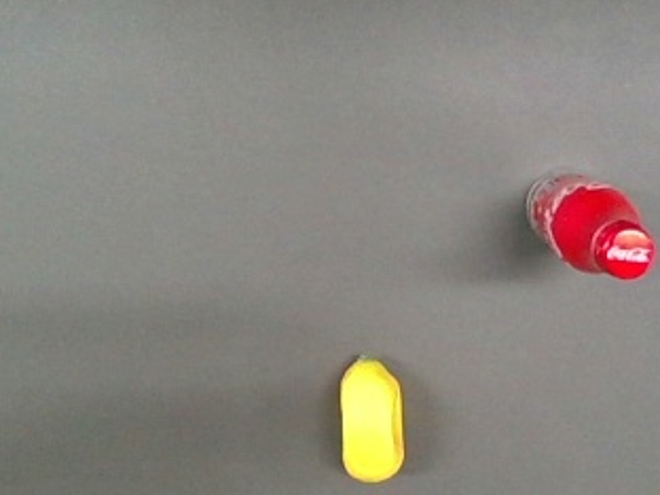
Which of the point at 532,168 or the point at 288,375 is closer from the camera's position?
the point at 532,168

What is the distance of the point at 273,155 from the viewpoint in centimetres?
59.2

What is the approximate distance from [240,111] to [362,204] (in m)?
0.105

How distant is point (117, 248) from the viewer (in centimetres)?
61.4

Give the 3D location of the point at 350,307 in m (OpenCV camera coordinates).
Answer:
(0.015, 0.043, 0.606)

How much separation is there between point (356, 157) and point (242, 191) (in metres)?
0.083

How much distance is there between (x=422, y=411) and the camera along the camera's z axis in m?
0.615

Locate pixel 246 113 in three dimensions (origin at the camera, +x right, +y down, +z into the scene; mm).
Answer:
(-56, -92, 588)

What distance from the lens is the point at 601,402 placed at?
60.2cm

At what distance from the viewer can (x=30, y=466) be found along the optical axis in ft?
2.143

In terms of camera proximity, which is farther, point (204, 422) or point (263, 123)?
point (204, 422)

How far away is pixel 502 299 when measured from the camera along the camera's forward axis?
595 millimetres

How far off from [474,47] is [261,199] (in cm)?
18.2

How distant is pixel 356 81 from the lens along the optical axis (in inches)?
22.77

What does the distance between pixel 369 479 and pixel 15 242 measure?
0.294m

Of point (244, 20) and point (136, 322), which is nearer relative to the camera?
point (244, 20)

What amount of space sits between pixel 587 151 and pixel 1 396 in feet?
1.486

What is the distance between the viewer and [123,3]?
1.916 ft

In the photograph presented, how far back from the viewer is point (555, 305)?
592 mm

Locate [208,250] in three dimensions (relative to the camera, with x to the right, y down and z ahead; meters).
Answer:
(-0.084, 0.002, 0.608)

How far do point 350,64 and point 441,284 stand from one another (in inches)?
6.54
